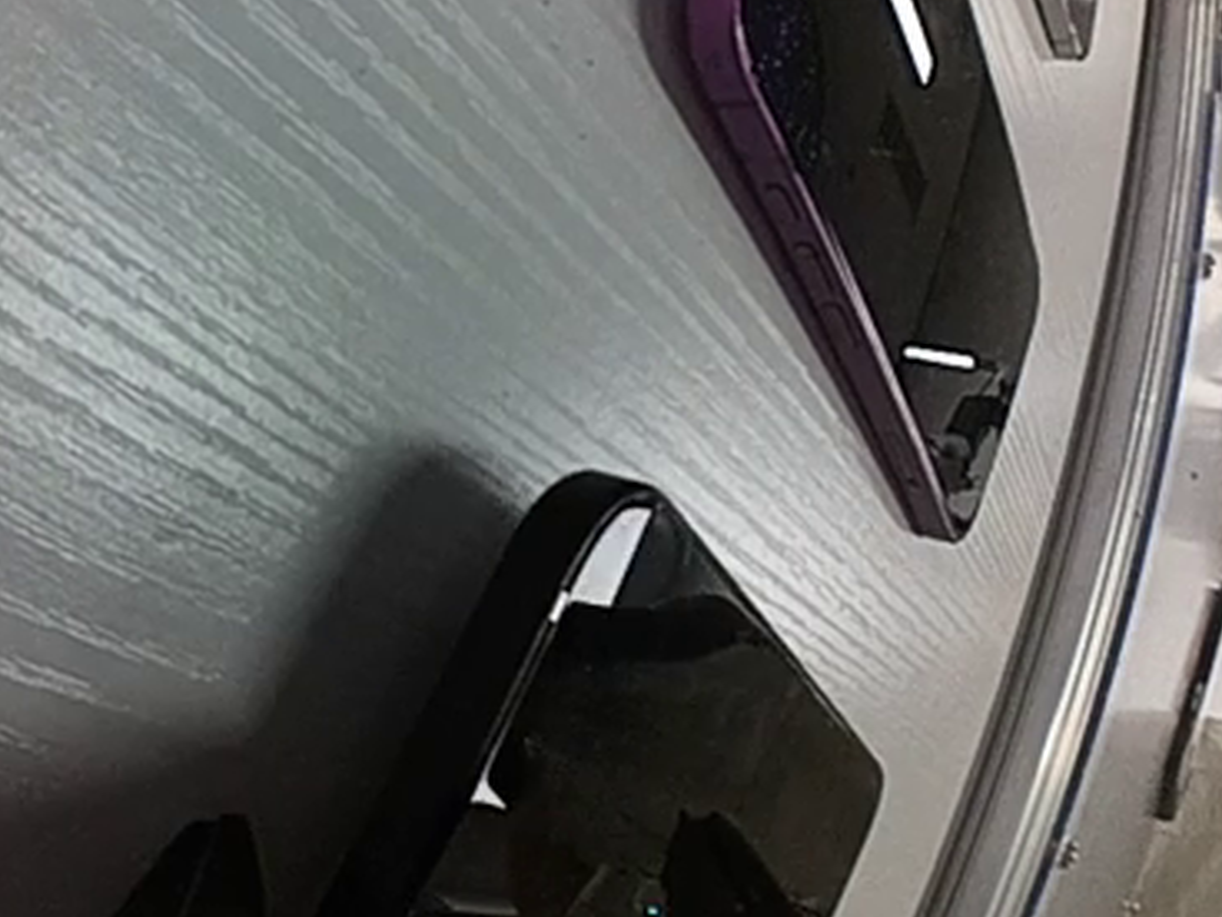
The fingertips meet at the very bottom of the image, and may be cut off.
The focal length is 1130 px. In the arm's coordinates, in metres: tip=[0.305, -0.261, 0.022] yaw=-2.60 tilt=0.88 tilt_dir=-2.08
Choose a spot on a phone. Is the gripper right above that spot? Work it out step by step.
Phone: pixel (831, 21)
Where the gripper would land: (420, 860)
Error right in the image: about 0.077 m
Error up in the image: about 0.087 m
Image right, in the arm's axes = (cos(yaw), sin(yaw)) = (cos(-2.60), sin(-2.60)) = (-0.857, -0.516)
Image up, in the arm's axes = (-sin(yaw), cos(yaw)) = (0.516, -0.857)
Move = error right * image right + error up * image up = 0.077 * (-0.857, -0.516) + 0.087 * (0.516, -0.857) = (-0.021, -0.114) m
Goal = tip + move = (0.305, -0.261) + (-0.021, -0.114) = (0.284, -0.375) m
Distance to move = sqrt((-0.021)^2 + (-0.114)^2) = 0.116 m
Lined up (within 0.02 m)? 0.116 >= 0.02, so no
